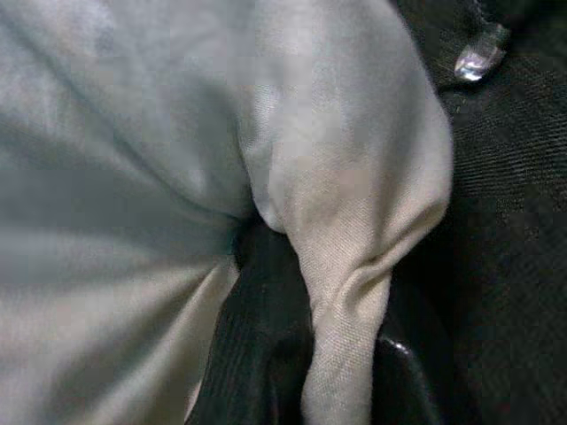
Query: Checking: how far is the pillow fabric at (350,213) from my camera right now? [m] Tell me briefly.
Result: The pillow fabric at (350,213) sits about 0.060 m away.
Query: What's the distance to the point at (313,233) from the camera position? [m] Tell me briefly.
Result: Depth: 0.063 m.
Query: Say whether the point at (166,104) is located less than 0.1 m from the camera that shot this.
Result: yes
Query: I want to know how far the point at (243,305) is from the camera. [m] Tell me briefly.
Result: Looks like 0.060 m.
Query: Let me know the depth of the point at (231,81). [m] Tell me briefly.
Result: It's about 0.065 m away.
Query: camera to the point at (234,60) distance pls
[m] Tell me briefly.
Result: That's 0.064 m.
Query: Estimate the distance from the camera to the point at (245,146). [m] Tell me briefly.
Result: It's 0.068 m away.
